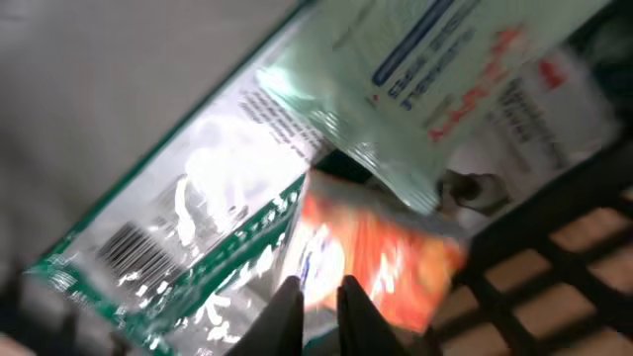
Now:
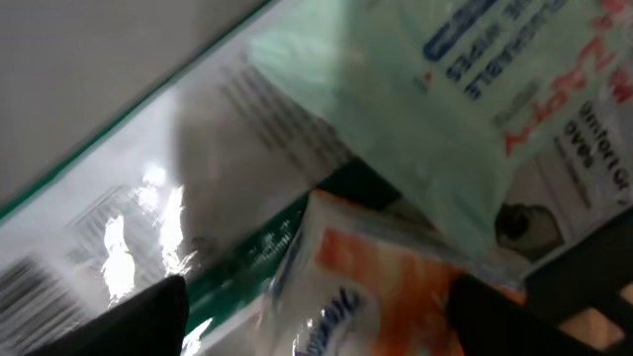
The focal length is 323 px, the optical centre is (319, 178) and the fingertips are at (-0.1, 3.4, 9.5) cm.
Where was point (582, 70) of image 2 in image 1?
[485, 84]
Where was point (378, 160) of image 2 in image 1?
[351, 152]
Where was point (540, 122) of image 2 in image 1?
[457, 121]
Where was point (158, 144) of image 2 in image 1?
[204, 145]
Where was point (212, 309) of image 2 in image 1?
[247, 254]
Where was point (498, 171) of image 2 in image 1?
[431, 156]
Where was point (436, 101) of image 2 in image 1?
[382, 113]
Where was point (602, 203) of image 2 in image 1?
[541, 169]
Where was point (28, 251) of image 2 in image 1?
[128, 219]
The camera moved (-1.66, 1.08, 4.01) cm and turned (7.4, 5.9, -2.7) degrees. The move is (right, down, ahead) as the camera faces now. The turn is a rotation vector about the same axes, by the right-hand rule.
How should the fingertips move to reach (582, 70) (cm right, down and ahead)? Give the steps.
Match in image 1: (485, 84)
Lens distortion: small
With the camera's turn undone = (485, 84) rotated by (-7.4, -5.9, 2.7) degrees = (444, 138)
Shift in x = 444 - 582 = -138 px
Pixels from centre = 444 - 319 = 125 px
Depth = (focal length * move right - pixels from centre * move ahead) / shift = (323 * (-1.66) - 125 * 4.01) / (-138) = (-536.18 - 501.25) / (-138) = -1037.43 / (-138) = 7.5 cm
Right of the camera = (x - centre x) * depth / focal length = (582 - 319) * 7.5 / 323 = 6.1 cm
Down from the camera = (y - centre y) * depth / focal length = (70 - 178) * 7.5 / 323 = -2.5 cm
From the fingertips = (right, down, depth) - fingertips = (6.1, -2.5, 7.5) - (-0.1, 3.4, 9.5) = (6.2, -5.9, -2.0) cm
Is that point where the fingertips would close? no
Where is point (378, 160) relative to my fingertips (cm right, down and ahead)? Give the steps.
Match in image 1: (351, 152)
Lens distortion: small
With the camera's turn undone = (351, 152) rotated by (-7.4, -5.9, 2.7) degrees = (318, 195)
Shift in x = 318 - 378 = -60 px
Pixels from centre = 318 - 319 = -1 px
Depth = (focal length * move right - pixels from centre * move ahead) / shift = (323 * (-1.66) - (-1) * 4.01) / (-60) = (-536.18 - (-4.01)) / (-60) = -532.17 / (-60) = 8.9 cm
Right of the camera = (x - centre x) * depth / focal length = (378 - 319) * 8.9 / 323 = 1.6 cm
Down from the camera = (y - centre y) * depth / focal length = (160 - 178) * 8.9 / 323 = -0.5 cm
From the fingertips = (right, down, depth) - fingertips = (1.6, -0.5, 8.9) - (-0.1, 3.4, 9.5) = (1.7, -3.9, -0.6) cm
Is that point where the fingertips would close? no
